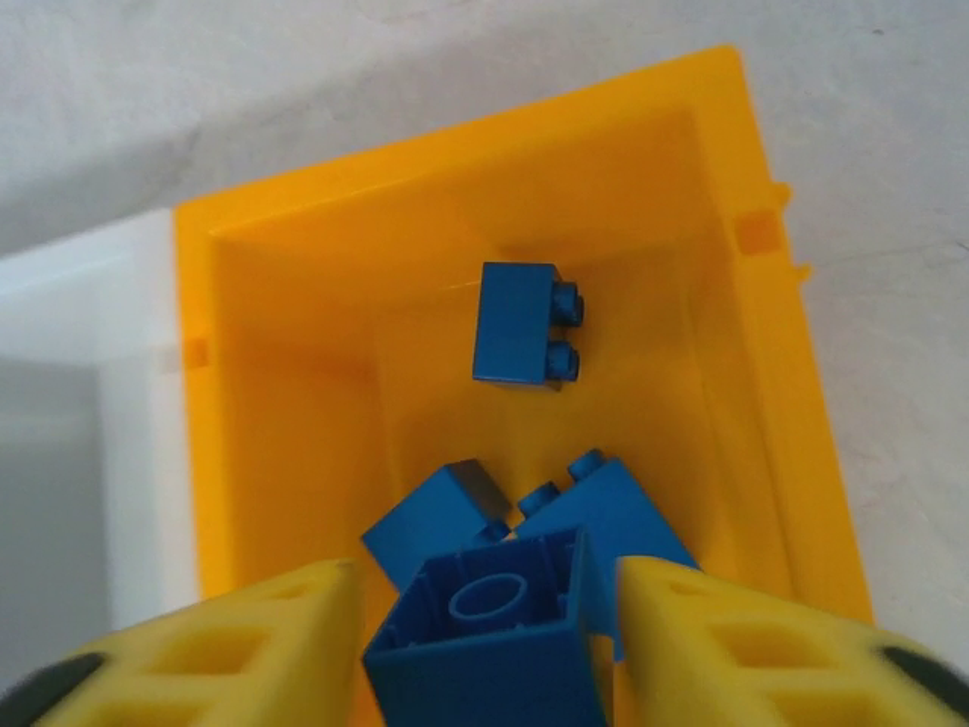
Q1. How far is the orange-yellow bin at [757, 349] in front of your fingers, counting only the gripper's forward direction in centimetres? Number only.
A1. 2.2

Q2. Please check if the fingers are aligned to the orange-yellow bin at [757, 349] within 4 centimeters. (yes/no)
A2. No.

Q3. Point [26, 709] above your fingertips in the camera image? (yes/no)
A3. No.

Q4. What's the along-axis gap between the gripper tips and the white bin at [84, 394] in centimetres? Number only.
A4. 12.5

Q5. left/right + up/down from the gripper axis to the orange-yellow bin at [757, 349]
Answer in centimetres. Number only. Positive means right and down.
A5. (4.5, -3.2)

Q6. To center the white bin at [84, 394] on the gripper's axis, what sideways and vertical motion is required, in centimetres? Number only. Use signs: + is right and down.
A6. (-14.9, 3.5)

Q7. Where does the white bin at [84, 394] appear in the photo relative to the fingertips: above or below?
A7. Above.

